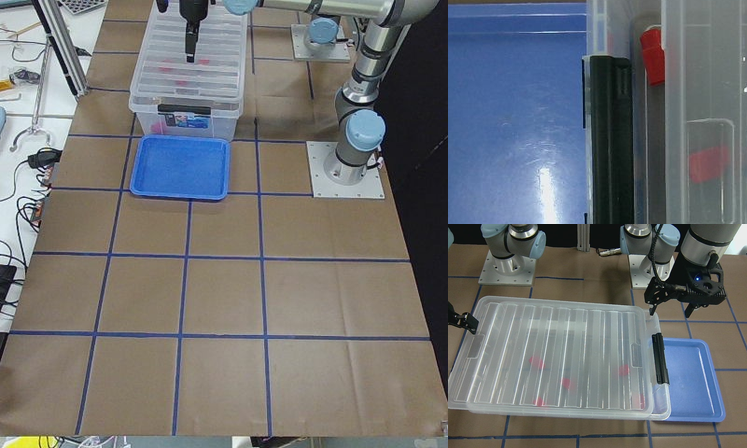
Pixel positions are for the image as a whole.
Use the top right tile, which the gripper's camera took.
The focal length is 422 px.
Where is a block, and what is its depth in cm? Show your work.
Pixel: (652, 56)
Endpoints: (649, 28), (657, 85)
Apparent span = √((657 − 649)² + (85 − 28)²) = 58 px
Actual span ≈ 6.2 cm
Depth = focal length × actual span ÷ apparent span = 422 × 6.2 ÷ 58 = 45.1 cm
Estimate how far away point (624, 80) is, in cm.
32.7
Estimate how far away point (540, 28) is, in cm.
48.1
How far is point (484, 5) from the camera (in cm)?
46.1
